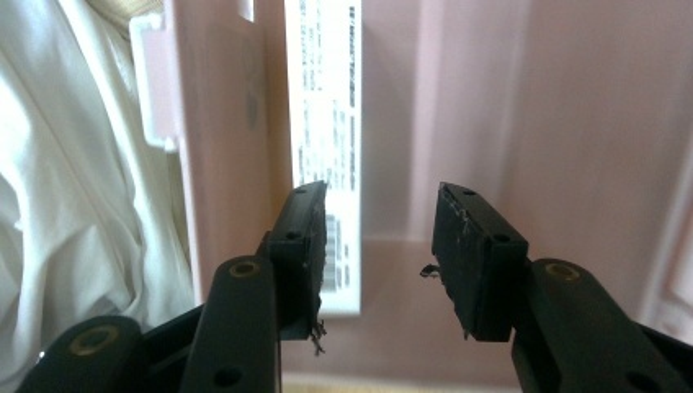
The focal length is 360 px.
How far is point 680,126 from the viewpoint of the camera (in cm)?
21.9

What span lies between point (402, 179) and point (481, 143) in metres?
0.055

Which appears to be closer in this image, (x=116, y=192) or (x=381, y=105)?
(x=381, y=105)

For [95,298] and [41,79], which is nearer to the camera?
[41,79]

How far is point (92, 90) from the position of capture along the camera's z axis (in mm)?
235

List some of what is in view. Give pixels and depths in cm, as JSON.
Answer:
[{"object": "pink wall", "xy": [221, 148], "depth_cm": 14.1}]

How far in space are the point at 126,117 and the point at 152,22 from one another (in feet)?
0.540

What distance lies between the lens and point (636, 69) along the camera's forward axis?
211 mm

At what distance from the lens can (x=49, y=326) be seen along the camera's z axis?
0.253m

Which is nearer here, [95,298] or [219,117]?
[219,117]

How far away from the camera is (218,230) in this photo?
0.134 metres

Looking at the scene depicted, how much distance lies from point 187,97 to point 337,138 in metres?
0.056

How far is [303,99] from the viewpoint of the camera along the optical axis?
5.44 inches

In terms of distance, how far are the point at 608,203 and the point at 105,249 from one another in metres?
0.354

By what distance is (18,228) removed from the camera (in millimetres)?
226

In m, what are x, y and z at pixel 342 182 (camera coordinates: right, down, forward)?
(-0.001, -0.006, 0.147)

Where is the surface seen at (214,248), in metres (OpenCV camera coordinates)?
(-0.046, 0.018, 0.125)

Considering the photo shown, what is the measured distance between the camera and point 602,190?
23.4 cm
